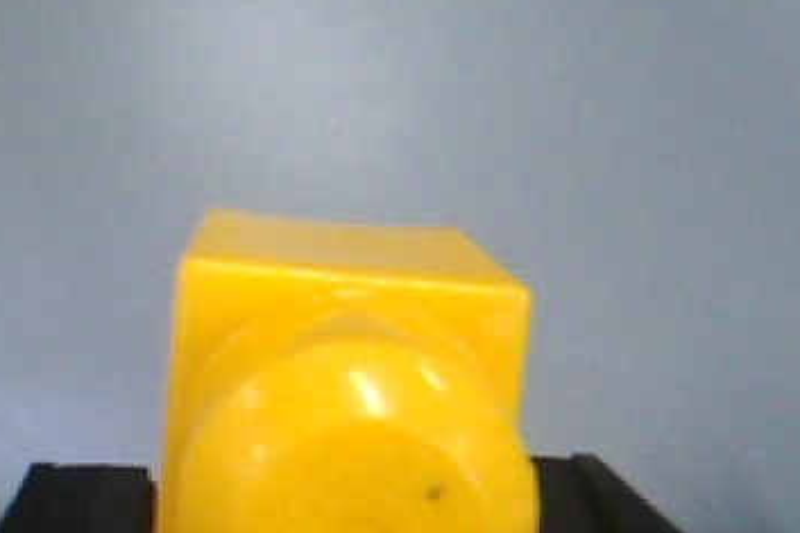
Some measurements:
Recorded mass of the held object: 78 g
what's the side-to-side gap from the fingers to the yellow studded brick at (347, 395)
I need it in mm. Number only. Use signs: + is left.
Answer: -3
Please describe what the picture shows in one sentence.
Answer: A glossy yellow block with a rounded stud facing the camera is seen close up between two dark gripper fingers, against a plain bluish-grey background.
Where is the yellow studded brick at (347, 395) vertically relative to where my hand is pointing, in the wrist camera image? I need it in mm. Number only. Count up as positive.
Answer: 26
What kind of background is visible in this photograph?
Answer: A plain bluish-grey surface
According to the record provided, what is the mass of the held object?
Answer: 78 g
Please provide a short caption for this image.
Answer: Close-up within a gripper's view
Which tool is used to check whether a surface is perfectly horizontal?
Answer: A spirit level
